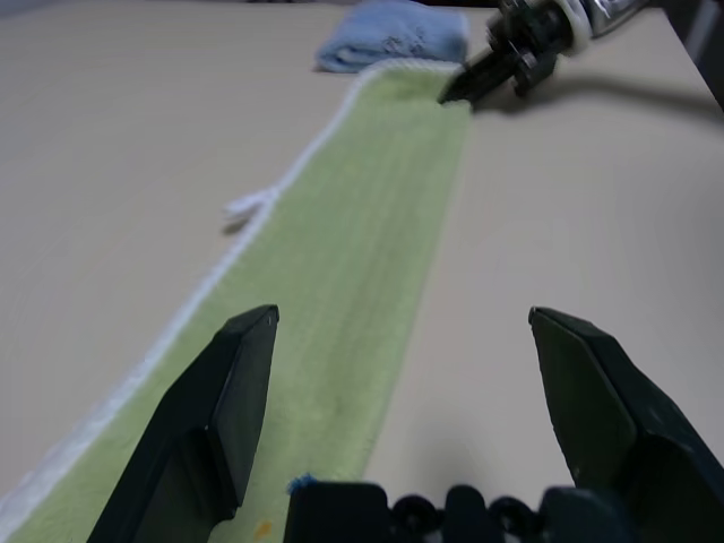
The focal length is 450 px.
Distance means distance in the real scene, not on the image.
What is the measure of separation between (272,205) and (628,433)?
0.262 meters

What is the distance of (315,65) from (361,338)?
443 mm

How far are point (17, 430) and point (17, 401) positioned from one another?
1.8 cm

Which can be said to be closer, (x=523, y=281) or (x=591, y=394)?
(x=591, y=394)

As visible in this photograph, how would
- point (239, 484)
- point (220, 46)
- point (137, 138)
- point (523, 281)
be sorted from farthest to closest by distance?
point (220, 46)
point (137, 138)
point (523, 281)
point (239, 484)

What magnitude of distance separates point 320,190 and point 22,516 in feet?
0.771

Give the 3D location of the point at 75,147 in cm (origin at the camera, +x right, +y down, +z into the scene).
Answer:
(-26.4, -11.7, 40.7)

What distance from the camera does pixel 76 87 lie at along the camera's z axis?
20.52 inches

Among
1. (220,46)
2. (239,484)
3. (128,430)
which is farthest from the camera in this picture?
(220,46)

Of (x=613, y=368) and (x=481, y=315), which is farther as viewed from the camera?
(x=481, y=315)

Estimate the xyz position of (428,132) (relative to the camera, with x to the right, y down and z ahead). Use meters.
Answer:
(0.059, -0.127, 0.399)

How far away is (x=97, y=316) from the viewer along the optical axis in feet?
0.819

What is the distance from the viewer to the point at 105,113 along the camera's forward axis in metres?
0.463

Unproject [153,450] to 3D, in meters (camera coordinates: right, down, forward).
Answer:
(-0.033, 0.028, 0.070)

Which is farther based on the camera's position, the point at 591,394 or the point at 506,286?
the point at 506,286

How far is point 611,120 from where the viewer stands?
0.412 metres

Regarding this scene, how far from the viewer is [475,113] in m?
0.430

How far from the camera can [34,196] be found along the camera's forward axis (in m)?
0.348

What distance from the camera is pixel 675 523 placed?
69mm

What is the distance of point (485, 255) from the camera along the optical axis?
0.278 metres

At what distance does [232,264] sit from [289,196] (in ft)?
0.235

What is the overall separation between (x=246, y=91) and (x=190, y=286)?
31.7 centimetres

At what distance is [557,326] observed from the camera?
4.17 inches
